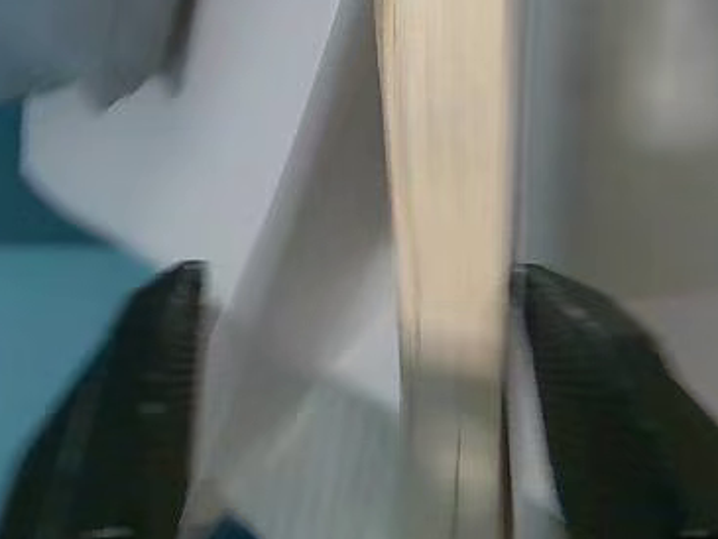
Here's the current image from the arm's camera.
In this picture, how far from the camera is the spot at pixel (410, 44)?
A. 69 mm B. 111 mm C. 42 mm
B. 111 mm

does the spot at pixel (445, 221) exceed 60 mm in distance from the camera
A. No B. Yes
B. Yes

For the log: distance between the spot at pixel (445, 221) and the spot at pixel (441, 423)?
27 mm.

What's the depth to the spot at pixel (396, 34)?
A. 29 mm B. 112 mm C. 56 mm
B. 112 mm

Please tell me the depth of the spot at pixel (559, 473) as seen from the camera.
A. 98 mm B. 21 mm C. 46 mm D. 10 mm
A. 98 mm

what's the real distance the spot at pixel (654, 347) to the spot at pixel (396, 34)
A. 98 mm B. 181 mm C. 53 mm
C. 53 mm

Is it the spot at pixel (654, 347) or the spot at pixel (441, 423) that's farther from the camera?
A. the spot at pixel (654, 347) B. the spot at pixel (441, 423)
B. the spot at pixel (441, 423)

